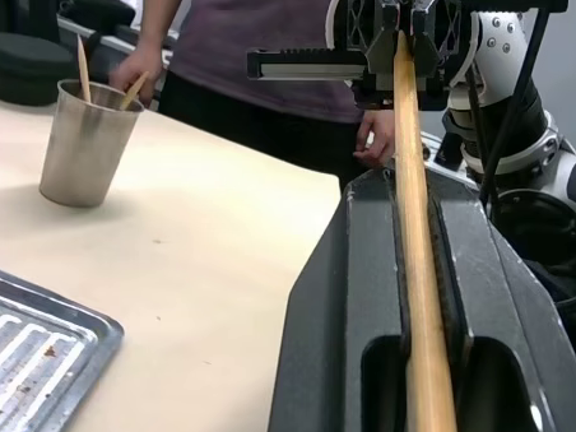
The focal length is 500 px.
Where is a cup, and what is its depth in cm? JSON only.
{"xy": [84, 143], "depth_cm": 38.7}
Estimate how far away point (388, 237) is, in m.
0.068
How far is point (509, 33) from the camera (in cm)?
30.9
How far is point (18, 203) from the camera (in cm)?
35.4
